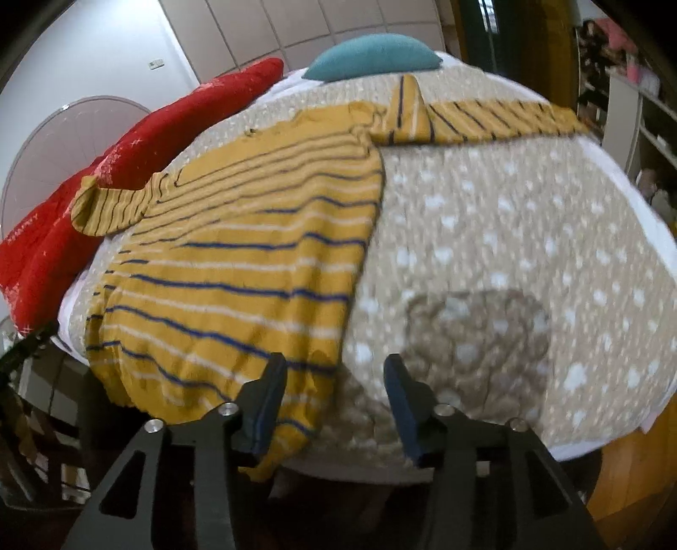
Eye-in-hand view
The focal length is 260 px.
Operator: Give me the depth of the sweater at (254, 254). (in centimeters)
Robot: 22
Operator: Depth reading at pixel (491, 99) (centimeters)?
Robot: 31
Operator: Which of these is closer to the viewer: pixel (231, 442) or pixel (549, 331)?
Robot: pixel (231, 442)
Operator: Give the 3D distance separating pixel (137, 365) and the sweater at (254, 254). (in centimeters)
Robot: 16
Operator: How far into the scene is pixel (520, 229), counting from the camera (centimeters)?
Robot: 16
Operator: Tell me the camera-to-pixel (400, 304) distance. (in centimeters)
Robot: 17
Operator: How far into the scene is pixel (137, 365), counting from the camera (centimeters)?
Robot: 19
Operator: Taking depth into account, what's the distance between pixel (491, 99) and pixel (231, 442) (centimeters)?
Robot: 57
